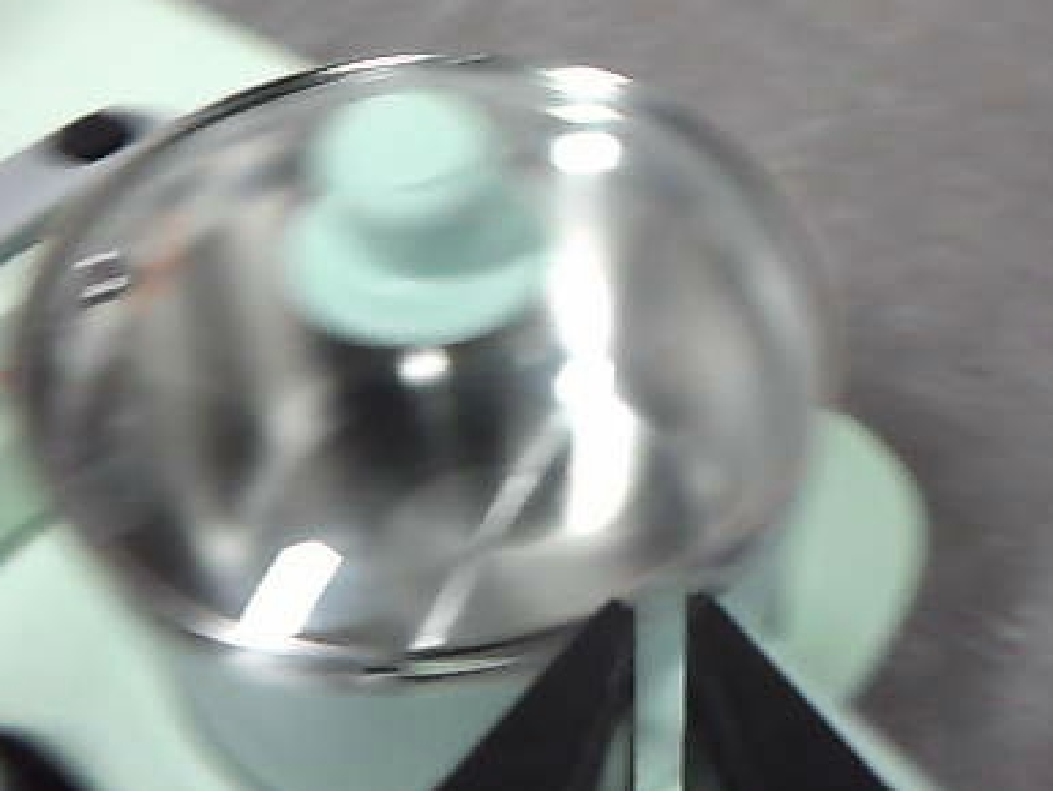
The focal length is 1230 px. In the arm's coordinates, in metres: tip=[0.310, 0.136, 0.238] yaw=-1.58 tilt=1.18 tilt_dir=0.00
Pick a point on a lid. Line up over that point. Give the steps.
Lid: at (424, 355)
Going straight down, the gripper lands: below the picture
Gap right in the picture ≈ -0.043 m
Gap up in the picture ≈ 0.089 m
Picture right, in the arm's axes = (cos(yaw), sin(yaw)) = (cos(-1.58), sin(-1.58)) = (-0.009, -1.000)
Picture up, in the arm's axes = (-sin(yaw), cos(yaw)) = (1.000, -0.009)
Move = gap right × picture right + gap up × picture up = -0.043 × (-0.009, -1.000) + 0.089 × (1.000, -0.009) = (0.089, 0.042) m
Goal = tip + move = (0.310, 0.136) + (0.089, 0.042) = (0.399, 0.178) m
Distance to move = √(0.089² + 0.042²) = 0.098 m
Lined up before moving (within 0.02 m)? 0.098 ≥ 0.02, so no
